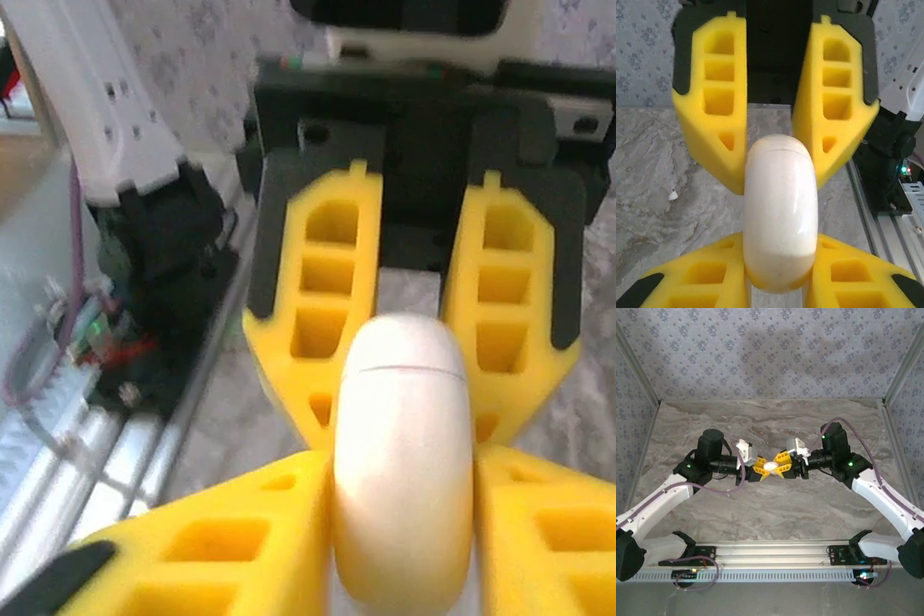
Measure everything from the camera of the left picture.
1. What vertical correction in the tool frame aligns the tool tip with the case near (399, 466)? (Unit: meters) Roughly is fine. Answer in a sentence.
According to the wrist camera, the case near (399, 466) sits relative to the claw's center line at 0.01 metres up.
